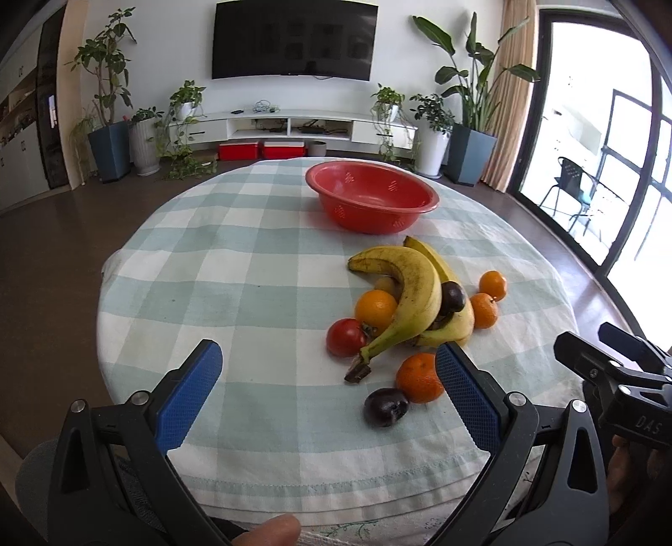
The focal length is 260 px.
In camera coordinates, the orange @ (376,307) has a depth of 20.9 cm.
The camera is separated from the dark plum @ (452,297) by 19.9 cm.
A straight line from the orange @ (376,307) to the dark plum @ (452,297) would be 6.6 cm long.
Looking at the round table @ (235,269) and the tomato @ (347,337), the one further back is the round table.
